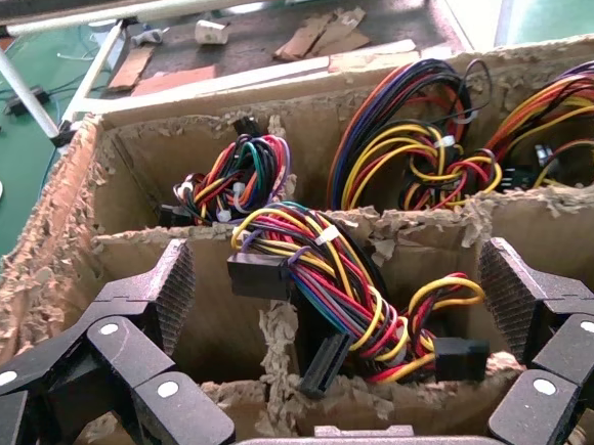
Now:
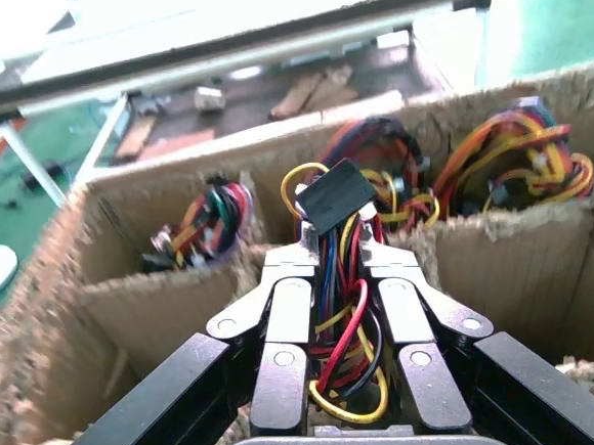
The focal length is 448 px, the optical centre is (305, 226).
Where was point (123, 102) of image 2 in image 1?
[117, 29]
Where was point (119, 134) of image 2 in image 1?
[112, 63]
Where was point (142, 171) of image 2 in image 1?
[161, 108]
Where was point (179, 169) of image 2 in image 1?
[203, 108]
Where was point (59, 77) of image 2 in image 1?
out of view
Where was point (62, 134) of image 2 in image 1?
[50, 58]
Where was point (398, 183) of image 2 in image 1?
[448, 142]
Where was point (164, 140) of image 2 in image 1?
[161, 74]
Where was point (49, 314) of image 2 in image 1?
[62, 263]
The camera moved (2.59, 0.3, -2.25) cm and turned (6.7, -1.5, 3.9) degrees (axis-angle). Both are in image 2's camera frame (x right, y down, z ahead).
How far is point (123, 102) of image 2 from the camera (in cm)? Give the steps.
Same point in image 1: (117, 29)
Lens distortion: small
With the camera's turn undone = (117, 29) rotated by (-6.7, 1.5, -3.9) degrees = (127, 102)
Parallax in x = 127 - 123 = 4 px, too small to triangulate
Depth: about 171.8 cm
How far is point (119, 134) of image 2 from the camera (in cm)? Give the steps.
Same point in image 1: (112, 63)
Lens distortion: small
With the camera's turn undone = (112, 63) rotated by (-6.7, 1.5, -3.9) degrees = (123, 134)
Parallax in x = 123 - 119 = 4 px, too small to triangulate
Depth: about 160.7 cm
